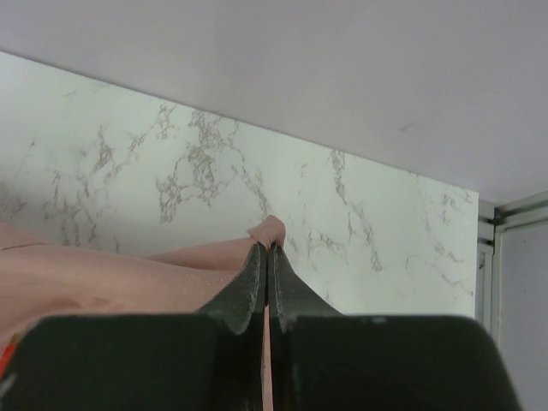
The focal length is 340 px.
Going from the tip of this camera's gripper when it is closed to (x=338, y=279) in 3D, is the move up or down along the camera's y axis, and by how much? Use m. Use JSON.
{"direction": "down", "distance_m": 0.059}

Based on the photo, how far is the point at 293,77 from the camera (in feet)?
1.003

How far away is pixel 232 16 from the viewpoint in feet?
0.836

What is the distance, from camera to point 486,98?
0.277 m

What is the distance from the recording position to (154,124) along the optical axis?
37.2cm

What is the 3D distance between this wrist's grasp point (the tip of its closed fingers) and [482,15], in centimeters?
20.8

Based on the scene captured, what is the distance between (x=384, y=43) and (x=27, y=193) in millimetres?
353

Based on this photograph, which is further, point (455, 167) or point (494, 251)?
point (494, 251)

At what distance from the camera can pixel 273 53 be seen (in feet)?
0.926

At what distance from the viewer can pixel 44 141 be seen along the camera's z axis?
34.4 centimetres

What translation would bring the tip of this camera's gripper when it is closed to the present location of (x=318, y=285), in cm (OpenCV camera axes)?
(5.1, 6.4, 21.0)

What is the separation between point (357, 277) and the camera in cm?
37.0

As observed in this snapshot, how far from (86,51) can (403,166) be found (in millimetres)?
372

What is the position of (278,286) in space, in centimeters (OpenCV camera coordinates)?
(0.2, 2.3, 9.6)

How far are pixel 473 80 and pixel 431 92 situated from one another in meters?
0.033

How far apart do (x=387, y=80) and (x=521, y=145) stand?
160mm

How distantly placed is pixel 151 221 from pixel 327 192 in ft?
0.647

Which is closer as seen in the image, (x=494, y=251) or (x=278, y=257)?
(x=278, y=257)

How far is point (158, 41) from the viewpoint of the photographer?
11.71 inches

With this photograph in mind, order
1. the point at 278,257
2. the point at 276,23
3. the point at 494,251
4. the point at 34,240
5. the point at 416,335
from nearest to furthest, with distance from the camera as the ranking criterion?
the point at 416,335, the point at 278,257, the point at 276,23, the point at 34,240, the point at 494,251

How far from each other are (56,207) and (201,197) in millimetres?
143

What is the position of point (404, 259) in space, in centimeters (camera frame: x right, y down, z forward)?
(15.3, 6.2, 38.7)

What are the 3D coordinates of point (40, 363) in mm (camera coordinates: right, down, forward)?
(-22, 15, 32)

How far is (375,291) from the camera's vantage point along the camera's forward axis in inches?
14.56

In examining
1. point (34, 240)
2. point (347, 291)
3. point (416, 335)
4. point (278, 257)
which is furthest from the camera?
point (347, 291)

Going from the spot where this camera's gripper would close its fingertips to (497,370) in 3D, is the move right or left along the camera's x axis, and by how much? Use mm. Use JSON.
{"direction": "right", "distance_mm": 23}

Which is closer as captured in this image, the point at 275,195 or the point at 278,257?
the point at 278,257
